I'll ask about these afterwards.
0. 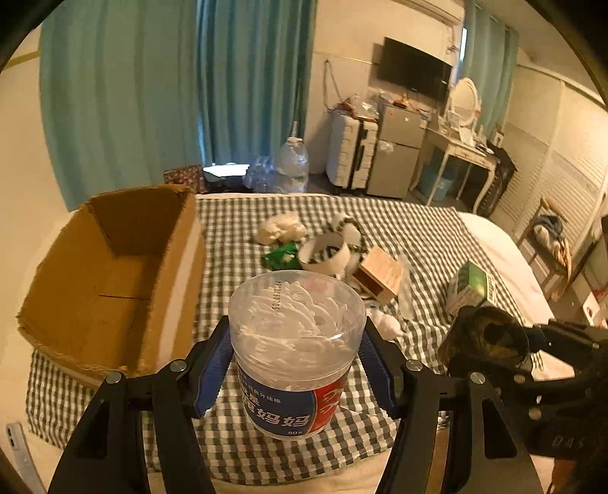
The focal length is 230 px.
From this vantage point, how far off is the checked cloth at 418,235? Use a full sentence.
The camera is separated from the checked cloth at 418,235 by 19.2 inches.
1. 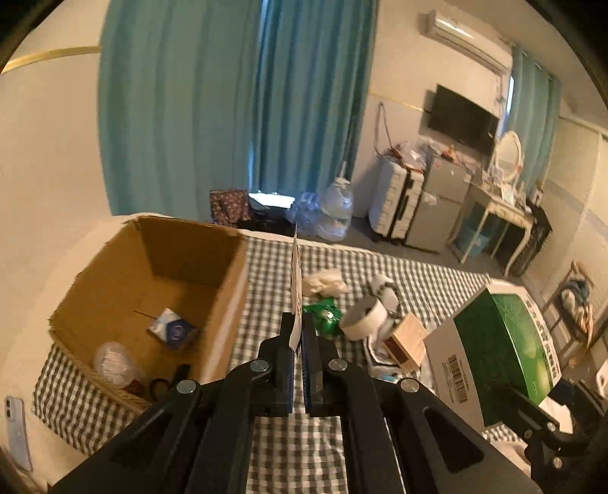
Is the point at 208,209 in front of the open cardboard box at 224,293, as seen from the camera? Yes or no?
no
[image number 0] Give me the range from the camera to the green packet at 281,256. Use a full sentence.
By my estimate, the green packet at 281,256 is 14.9 inches from the camera.
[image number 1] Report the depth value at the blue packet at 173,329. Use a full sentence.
The blue packet at 173,329 sits 12.5 inches from the camera.
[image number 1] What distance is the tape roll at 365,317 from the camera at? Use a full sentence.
From the lens, the tape roll at 365,317 is about 12.7 inches away.
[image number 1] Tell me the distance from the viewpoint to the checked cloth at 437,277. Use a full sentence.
The checked cloth at 437,277 is at a depth of 19.8 inches.
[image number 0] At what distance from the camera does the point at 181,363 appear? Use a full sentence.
From the lens, the point at 181,363 is about 2.8 inches away.
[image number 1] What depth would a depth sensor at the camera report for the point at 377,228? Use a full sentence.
Relative to the camera, the point at 377,228 sits at a depth of 67.3 inches.
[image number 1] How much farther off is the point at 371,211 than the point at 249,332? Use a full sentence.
The difference in camera distance, the point at 371,211 minus the point at 249,332, is 58.0 inches.
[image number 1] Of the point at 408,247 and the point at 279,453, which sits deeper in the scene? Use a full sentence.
Checking the point at 408,247 against the point at 279,453, the farther from the camera turns out to be the point at 408,247.
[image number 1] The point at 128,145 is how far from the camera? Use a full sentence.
The distance between the camera and the point at 128,145 comes out to 23.0 inches.
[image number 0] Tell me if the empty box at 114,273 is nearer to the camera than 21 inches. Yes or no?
yes
